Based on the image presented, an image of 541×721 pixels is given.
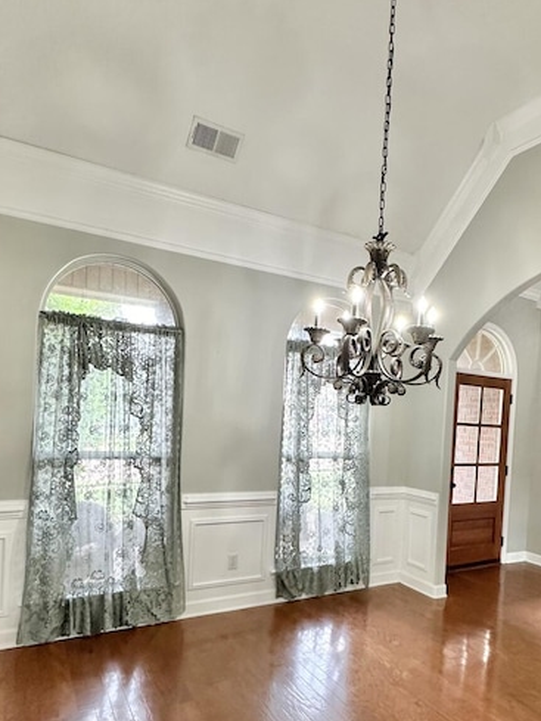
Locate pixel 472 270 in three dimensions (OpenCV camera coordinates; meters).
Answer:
(1.71, -0.72, 4.25)

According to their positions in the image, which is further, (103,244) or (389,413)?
(389,413)

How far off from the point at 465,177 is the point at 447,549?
136 inches

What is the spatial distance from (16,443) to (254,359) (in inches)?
69.0

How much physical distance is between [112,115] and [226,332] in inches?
60.2

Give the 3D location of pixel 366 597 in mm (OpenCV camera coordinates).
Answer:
(858, 2120, 4203)

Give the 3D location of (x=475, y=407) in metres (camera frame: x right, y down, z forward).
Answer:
(2.28, 0.55, 5.38)

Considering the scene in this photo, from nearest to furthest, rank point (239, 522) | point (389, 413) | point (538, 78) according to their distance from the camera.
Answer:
point (538, 78)
point (239, 522)
point (389, 413)

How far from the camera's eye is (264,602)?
403 centimetres

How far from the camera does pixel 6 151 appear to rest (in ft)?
11.8

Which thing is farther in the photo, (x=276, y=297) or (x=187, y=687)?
(x=276, y=297)

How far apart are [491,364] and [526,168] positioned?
2.45m

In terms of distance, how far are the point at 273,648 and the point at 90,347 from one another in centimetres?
237

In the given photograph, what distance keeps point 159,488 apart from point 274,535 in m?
1.05

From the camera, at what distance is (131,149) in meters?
3.73

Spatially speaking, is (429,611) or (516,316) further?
(516,316)

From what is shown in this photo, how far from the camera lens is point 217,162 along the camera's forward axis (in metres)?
3.88

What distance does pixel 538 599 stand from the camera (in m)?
4.16

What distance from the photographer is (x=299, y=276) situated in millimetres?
4398

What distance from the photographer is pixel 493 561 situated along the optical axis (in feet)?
17.5

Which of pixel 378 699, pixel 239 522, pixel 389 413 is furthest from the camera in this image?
pixel 389 413

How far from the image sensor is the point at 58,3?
3017mm

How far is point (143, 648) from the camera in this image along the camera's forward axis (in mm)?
3258
